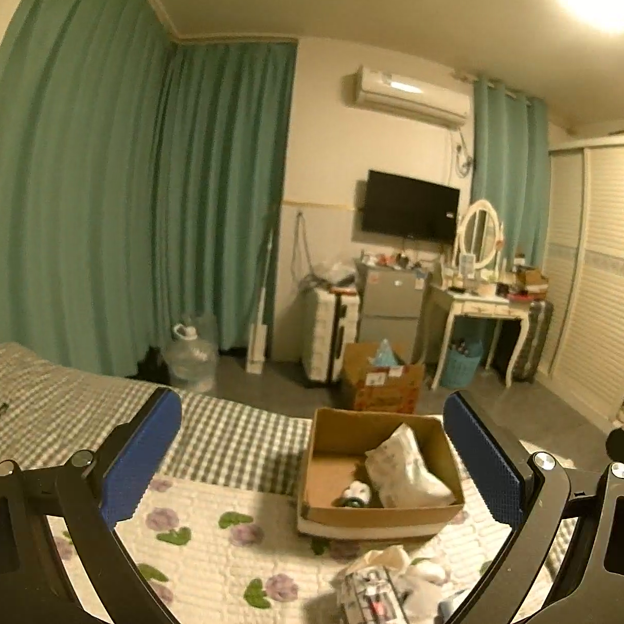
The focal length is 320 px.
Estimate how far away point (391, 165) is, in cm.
204.3
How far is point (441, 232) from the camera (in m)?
2.125
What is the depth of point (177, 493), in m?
0.379
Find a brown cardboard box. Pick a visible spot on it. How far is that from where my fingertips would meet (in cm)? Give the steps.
Where the fingertips would meet: at (309, 384), depth ≈ 13.1 cm
Brown cardboard box: at (368, 388), depth ≈ 160.2 cm
Forward = object depth - fingertip depth = 160.2 - 13.1 = 147.1 cm
Right of the fingertips ≈ 30.8 cm
Down from the fingertips ≈ 42.0 cm
Straight-line distance = √(forward² + right² + down²) = √(147.1² + 30.8² + 42.0²) = 156.0 cm
